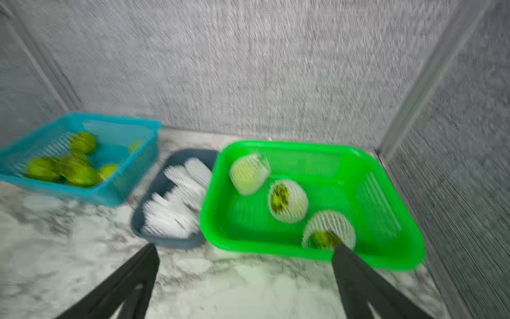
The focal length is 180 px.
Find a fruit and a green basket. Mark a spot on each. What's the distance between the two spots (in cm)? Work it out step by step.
Fruit: at (82, 141), depth ≈ 55.3 cm
Green basket: at (342, 178), depth ≈ 48.0 cm
Gap in the image plane ≈ 77.7 cm
Depth gap = 55.3 − 48.0 = 7.3 cm
Total distance = √(gap in the image plane² + depth gap²) = √(77.7² + 7.3²) = 78.0 cm
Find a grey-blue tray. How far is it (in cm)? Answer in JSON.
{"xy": [162, 185], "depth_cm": 46.2}
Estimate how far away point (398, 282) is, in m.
0.335
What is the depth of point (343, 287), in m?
0.087
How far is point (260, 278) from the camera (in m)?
0.344
